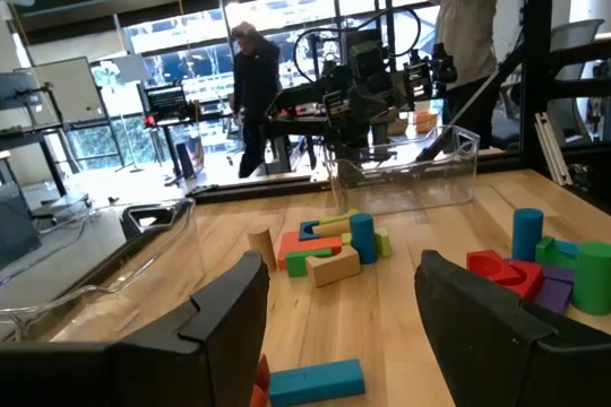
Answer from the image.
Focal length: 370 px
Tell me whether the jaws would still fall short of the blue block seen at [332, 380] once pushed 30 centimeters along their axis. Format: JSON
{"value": false}
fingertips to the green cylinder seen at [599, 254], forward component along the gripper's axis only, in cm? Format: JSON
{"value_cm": 17.1}
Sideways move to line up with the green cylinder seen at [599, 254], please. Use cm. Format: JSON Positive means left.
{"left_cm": -22.9}
